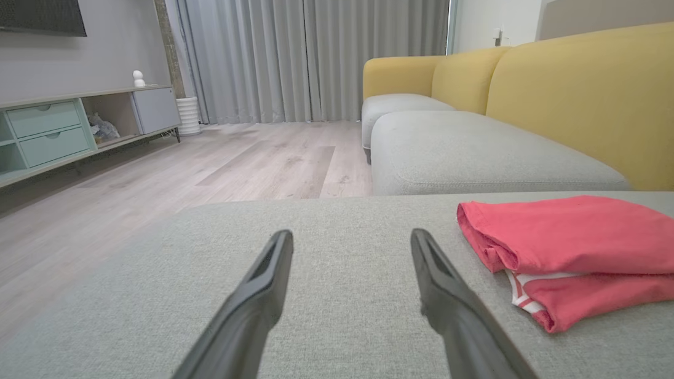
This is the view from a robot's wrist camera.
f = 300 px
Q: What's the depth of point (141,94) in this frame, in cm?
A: 232.9 centimeters
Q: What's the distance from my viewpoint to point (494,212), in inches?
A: 11.9 inches
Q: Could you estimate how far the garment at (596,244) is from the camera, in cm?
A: 23.5 centimeters
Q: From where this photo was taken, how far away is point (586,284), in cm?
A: 22.4 centimeters
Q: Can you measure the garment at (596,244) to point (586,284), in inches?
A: 1.4 inches
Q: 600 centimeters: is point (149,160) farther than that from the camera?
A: no
